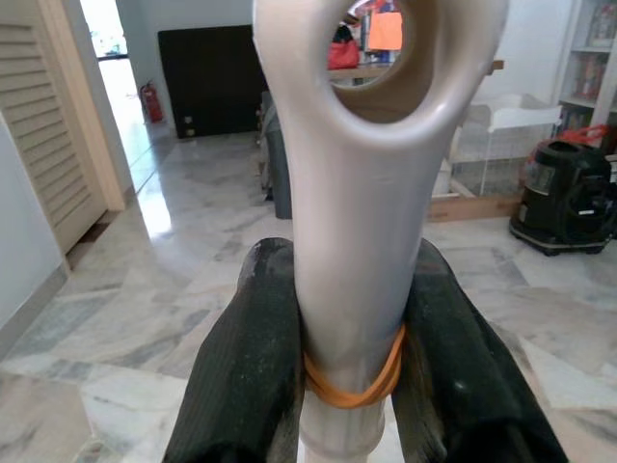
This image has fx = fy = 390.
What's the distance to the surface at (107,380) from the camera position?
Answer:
I'd estimate 44 inches.
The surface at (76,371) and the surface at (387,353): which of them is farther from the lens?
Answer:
The surface at (76,371) lies farther out.
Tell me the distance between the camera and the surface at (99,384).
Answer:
It's about 44 inches away.
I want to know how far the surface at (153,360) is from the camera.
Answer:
It's 47 inches away.
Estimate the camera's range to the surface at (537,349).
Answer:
The camera is 45 inches from the surface at (537,349).
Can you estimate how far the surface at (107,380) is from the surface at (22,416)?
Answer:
approx 8 inches
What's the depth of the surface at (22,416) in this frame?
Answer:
I'd say 41 inches.
